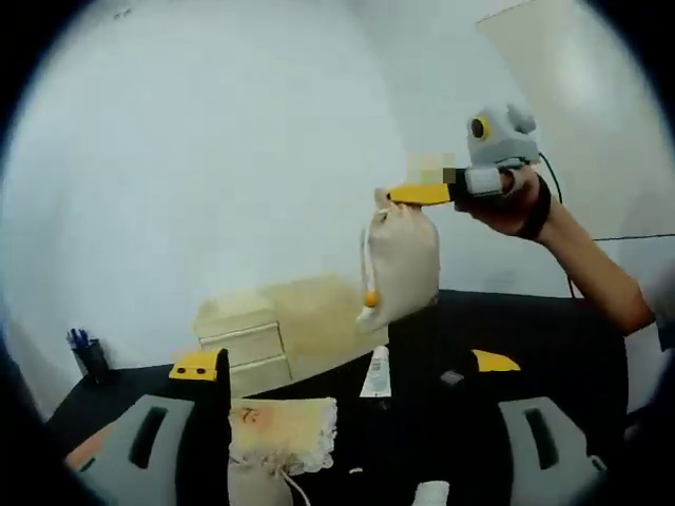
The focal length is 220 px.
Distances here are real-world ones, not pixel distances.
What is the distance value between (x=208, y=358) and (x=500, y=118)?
291 millimetres

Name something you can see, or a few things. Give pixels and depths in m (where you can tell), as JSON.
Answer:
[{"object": "beige drawstring bag", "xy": [403, 265], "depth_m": 0.163}, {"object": "small lace-edged pouch", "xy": [283, 426]}, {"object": "white cosmetic tube", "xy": [377, 371], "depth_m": 0.317}, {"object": "black table", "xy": [548, 337]}]

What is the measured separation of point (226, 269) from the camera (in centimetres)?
47.5

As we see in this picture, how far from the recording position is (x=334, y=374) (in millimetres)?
349

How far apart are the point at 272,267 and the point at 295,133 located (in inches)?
15.11

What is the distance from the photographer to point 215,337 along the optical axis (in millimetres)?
273

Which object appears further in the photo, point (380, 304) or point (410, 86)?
point (410, 86)

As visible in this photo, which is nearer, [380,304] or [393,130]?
[380,304]

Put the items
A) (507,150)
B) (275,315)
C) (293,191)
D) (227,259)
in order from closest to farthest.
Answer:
(507,150)
(275,315)
(227,259)
(293,191)

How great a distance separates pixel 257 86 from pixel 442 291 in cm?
91.1

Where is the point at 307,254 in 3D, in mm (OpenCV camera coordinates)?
(-88, 5, 581)

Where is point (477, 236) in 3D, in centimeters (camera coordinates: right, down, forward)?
(43.2, -5.0, 61.4)

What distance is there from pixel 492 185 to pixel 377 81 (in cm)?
90.7

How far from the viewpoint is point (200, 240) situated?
17.54 inches

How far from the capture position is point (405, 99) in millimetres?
722

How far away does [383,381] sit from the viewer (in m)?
0.298

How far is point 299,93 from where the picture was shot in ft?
1.886

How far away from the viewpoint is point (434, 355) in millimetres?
347
